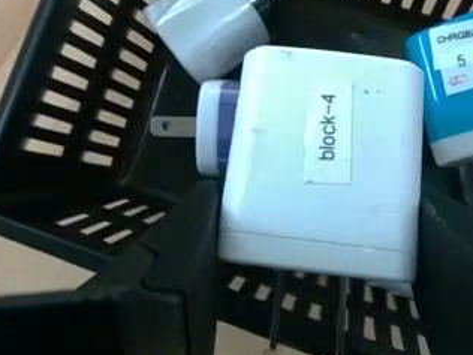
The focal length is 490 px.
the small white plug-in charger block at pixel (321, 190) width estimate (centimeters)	3.6
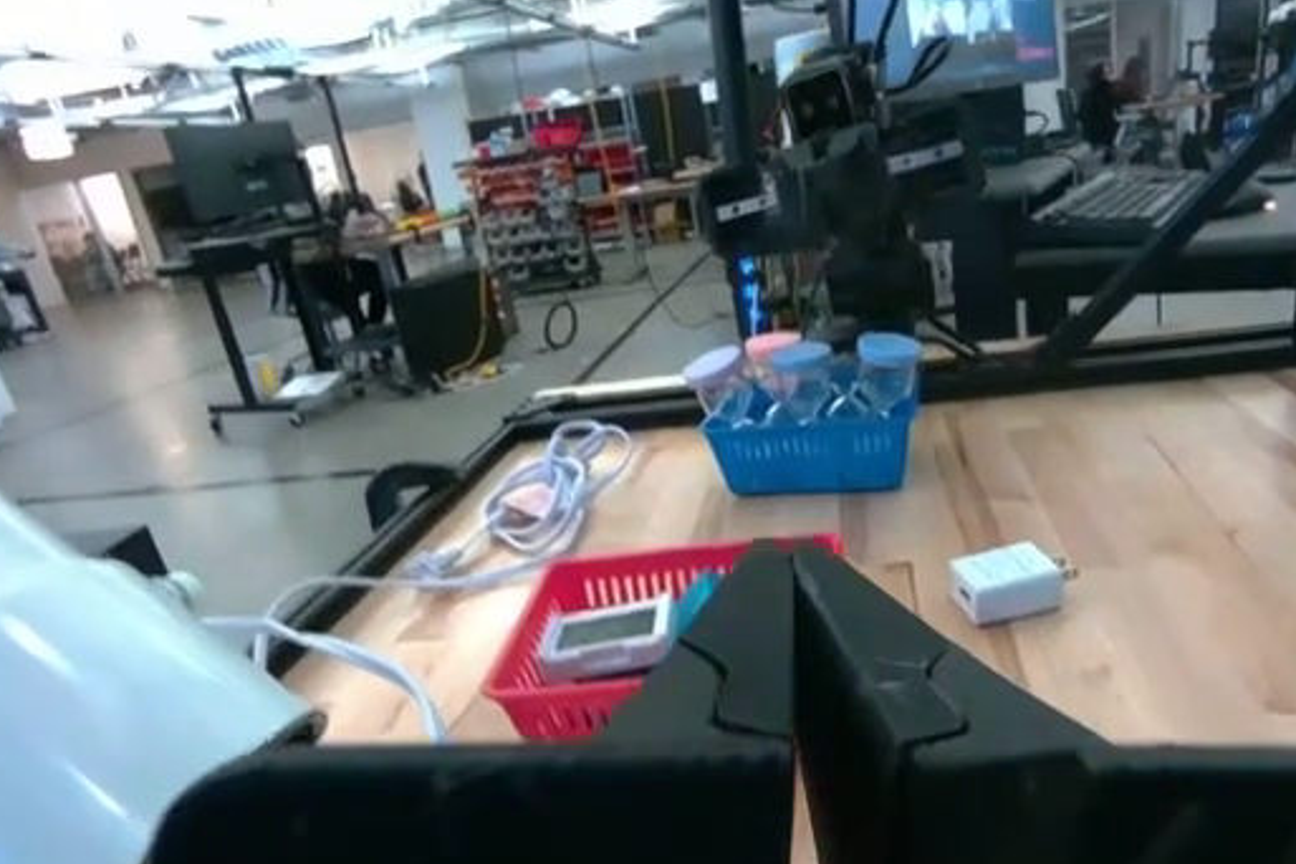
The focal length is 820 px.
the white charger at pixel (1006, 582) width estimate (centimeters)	3.6
